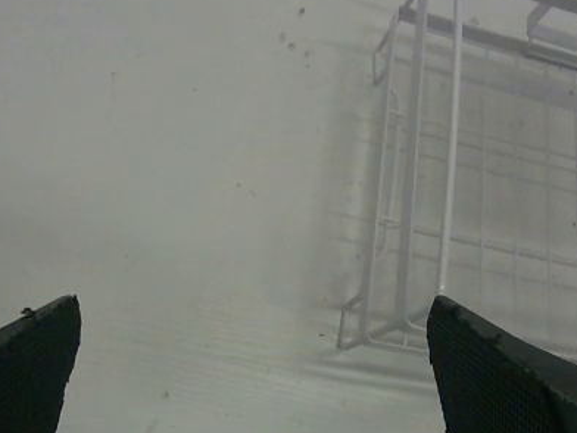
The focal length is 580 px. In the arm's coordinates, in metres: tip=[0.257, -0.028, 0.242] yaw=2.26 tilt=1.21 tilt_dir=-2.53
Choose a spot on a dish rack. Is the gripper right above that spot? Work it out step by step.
Dish rack: pixel (558, 181)
Where the gripper would land: (187, 409)
Offset right in the picture ≈ 0.299 m
Offset up in the picture ≈ 0.188 m
Picture right, in the arm's axes = (cos(yaw), sin(yaw)) = (cos(2.26), sin(2.26)) = (-0.636, 0.772)
Picture up, in the arm's axes = (-sin(yaw), cos(yaw)) = (-0.772, -0.636)
Move = offset right × picture right + offset up × picture up = 0.299 × (-0.636, 0.772) + 0.188 × (-0.772, -0.636) = (-0.335, 0.111) m
New position = tip + move = (0.257, -0.028) + (-0.335, 0.111) = (-0.078, 0.083) m
Distance to move = √((-0.335)² + 0.111²) = 0.353 m
Lined up (within 0.02 m)? 0.353 ≥ 0.02, so no
